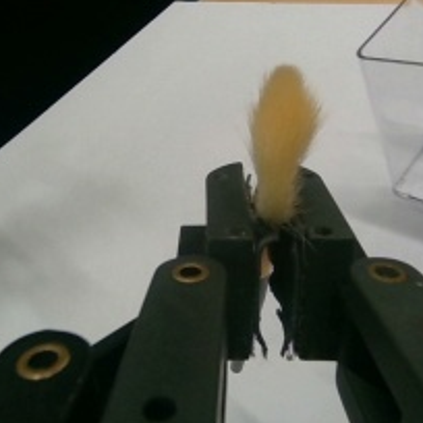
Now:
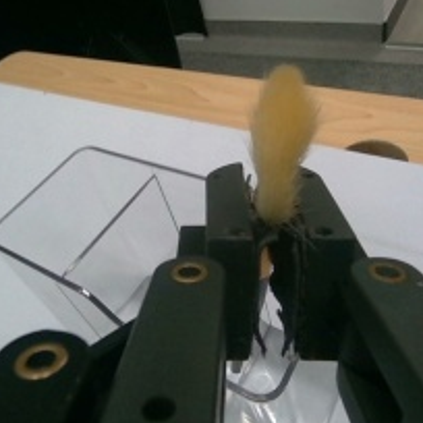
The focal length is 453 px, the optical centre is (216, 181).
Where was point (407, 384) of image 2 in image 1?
on the gripper
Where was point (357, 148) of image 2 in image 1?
out of view
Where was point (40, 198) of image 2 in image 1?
[390, 28]
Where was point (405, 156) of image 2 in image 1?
out of view
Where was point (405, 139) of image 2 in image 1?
out of view
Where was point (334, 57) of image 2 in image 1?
out of view
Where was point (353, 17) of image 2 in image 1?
out of view
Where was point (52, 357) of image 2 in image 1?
on the gripper
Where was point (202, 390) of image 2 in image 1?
on the gripper
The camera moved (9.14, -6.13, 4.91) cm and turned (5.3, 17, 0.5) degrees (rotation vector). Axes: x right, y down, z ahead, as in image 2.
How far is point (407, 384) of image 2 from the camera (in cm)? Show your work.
In image 1: it moves with the camera, so can't triangulate
Depth ≈ 5.2 cm
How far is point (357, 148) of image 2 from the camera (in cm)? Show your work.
In image 1: out of view, so can't triangulate
Depth ≈ 34.7 cm
